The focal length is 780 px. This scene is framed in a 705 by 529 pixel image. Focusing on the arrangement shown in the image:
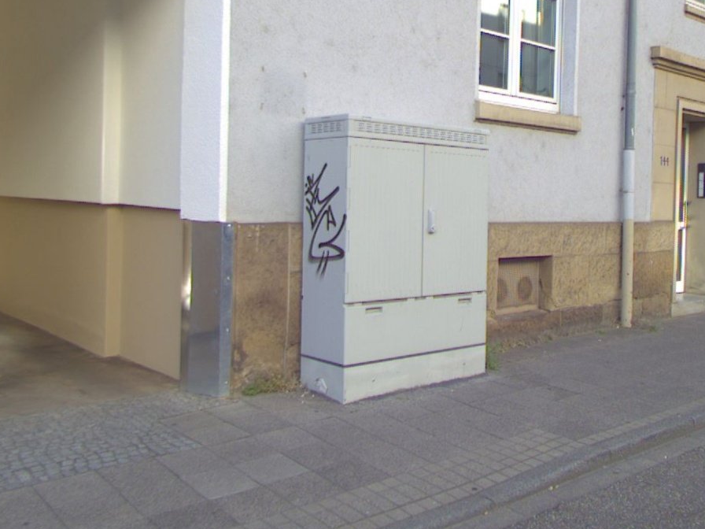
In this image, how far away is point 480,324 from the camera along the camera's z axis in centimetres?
681

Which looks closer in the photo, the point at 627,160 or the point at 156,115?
the point at 156,115

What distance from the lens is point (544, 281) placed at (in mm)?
7536

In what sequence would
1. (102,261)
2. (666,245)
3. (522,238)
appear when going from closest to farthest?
(102,261) → (522,238) → (666,245)

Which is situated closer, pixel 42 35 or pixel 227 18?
pixel 227 18

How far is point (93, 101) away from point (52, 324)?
2178 millimetres

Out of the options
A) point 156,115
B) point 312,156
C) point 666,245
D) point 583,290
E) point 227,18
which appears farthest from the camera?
point 666,245

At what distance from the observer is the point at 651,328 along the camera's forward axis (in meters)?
7.91

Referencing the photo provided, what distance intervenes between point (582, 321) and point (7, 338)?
5.36m

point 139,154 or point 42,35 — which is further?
point 42,35

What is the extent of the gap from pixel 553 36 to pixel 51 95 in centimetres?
482

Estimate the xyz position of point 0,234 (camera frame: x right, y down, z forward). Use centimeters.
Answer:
(-375, -32, 870)

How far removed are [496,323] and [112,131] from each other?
3595 millimetres

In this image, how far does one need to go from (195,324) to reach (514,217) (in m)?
3.11

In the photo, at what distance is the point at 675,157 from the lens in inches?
345

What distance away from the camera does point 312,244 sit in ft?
17.8

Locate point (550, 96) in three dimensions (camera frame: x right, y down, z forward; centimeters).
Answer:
(196, -160, 752)

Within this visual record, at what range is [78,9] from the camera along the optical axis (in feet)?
21.8

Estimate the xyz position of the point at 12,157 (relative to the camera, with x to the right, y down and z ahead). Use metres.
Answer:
(-3.39, -1.05, 8.08)

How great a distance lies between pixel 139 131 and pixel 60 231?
1.73 m

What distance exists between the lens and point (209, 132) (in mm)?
5188

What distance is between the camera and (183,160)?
5.38 metres

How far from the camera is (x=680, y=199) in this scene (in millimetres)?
8853
